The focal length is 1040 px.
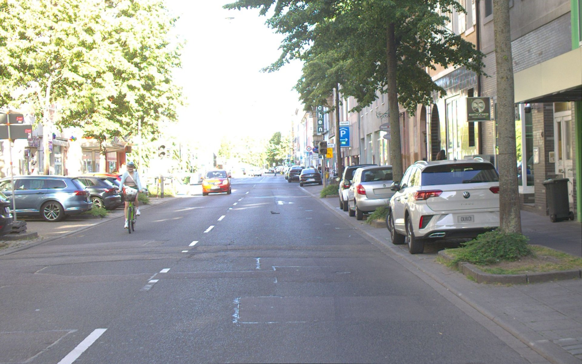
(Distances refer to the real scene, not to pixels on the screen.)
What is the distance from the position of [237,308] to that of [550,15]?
627 inches

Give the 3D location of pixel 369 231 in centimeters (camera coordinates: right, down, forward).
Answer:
(184, 121, 2362)

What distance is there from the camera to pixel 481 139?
33699mm

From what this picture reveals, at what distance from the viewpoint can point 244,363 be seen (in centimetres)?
794

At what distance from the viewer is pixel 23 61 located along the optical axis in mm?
24532

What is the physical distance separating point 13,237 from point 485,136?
15.6 metres

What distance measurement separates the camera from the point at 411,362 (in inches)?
316

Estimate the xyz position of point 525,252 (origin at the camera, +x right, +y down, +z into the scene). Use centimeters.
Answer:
(311, 97, 1369)

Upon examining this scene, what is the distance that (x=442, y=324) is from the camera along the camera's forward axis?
32.3 feet

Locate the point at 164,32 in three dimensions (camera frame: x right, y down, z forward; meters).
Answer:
(-5.37, -6.24, 44.70)

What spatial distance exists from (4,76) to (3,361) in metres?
18.0

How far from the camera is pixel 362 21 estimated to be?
951 inches

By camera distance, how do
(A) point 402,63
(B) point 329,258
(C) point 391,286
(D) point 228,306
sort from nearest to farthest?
(D) point 228,306
(C) point 391,286
(B) point 329,258
(A) point 402,63

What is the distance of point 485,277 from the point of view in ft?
41.8

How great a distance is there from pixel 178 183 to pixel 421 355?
177ft

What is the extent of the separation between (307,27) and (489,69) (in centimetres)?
498

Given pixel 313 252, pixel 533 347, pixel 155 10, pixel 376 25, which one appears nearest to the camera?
pixel 533 347

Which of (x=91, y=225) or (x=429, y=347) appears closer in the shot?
(x=429, y=347)

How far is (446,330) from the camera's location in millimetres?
9426

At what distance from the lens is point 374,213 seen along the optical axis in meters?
30.8

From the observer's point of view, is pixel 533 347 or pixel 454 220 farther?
pixel 454 220

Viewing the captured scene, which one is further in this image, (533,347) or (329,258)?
(329,258)

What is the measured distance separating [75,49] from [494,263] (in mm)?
23756
